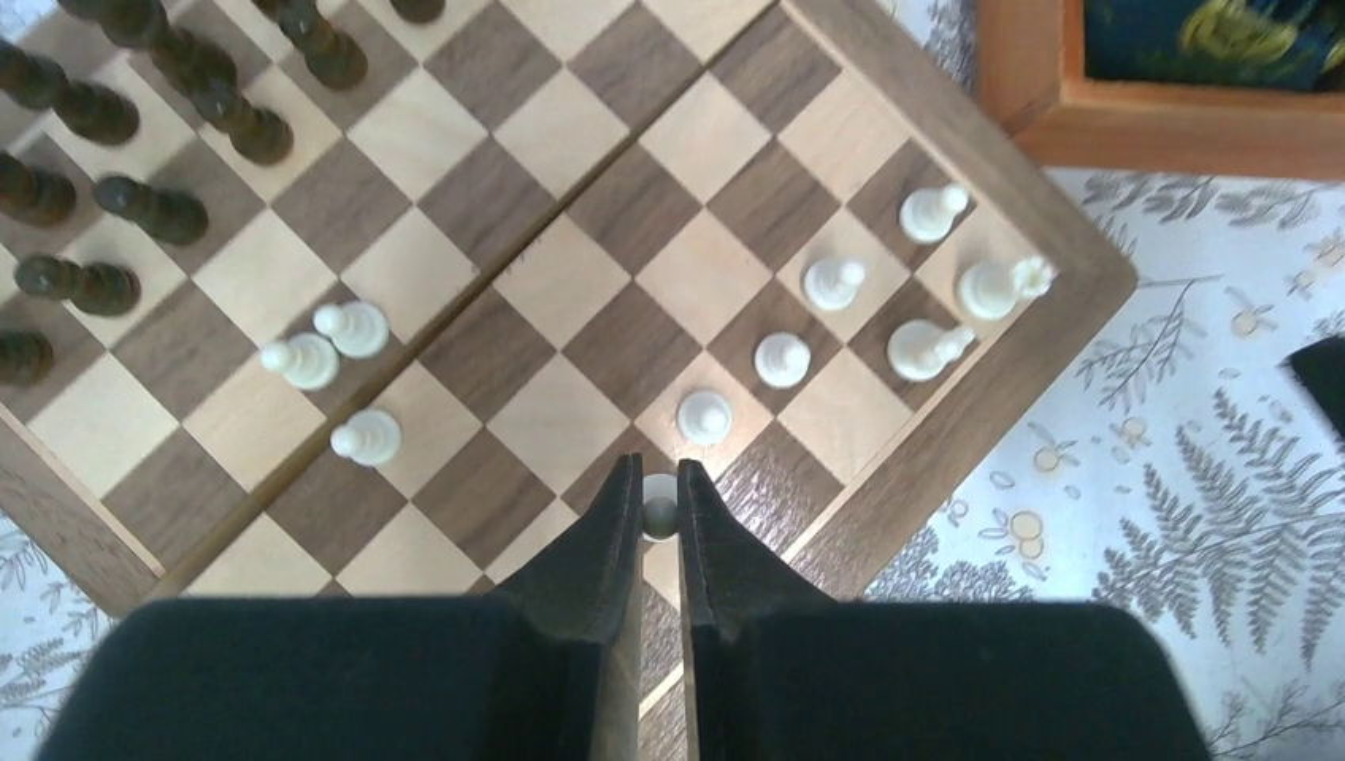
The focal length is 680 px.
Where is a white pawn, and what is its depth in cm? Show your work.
Location: (352, 324)
Opposite edges: (318, 329), (387, 329)
Size in pixels = 387 - 318 = 69 px
True size ≈ 1.9 cm
Depth = focal length × true size / size in pixels = 680 × 1.9 / 69 = 18.7 cm
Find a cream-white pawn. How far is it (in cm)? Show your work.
Location: (367, 439)
Opposite edges: (345, 457), (394, 420)
Size in pixels = √((394 - 345)² + (457 - 420)²) = 61 px
True size ≈ 1.6 cm
Depth = focal length × true size / size in pixels = 680 × 1.6 / 61 = 17.8 cm
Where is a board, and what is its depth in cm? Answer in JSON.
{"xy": [819, 122], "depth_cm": 20.8}
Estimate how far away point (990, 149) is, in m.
0.211
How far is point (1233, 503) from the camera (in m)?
0.238
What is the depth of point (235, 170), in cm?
19.8
